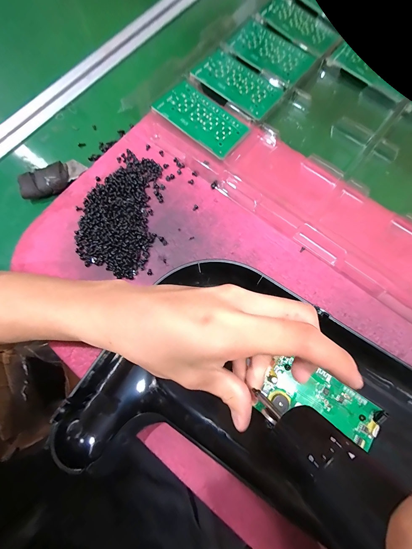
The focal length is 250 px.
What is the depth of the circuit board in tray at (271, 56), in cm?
33.3
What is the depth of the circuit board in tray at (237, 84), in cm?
30.7
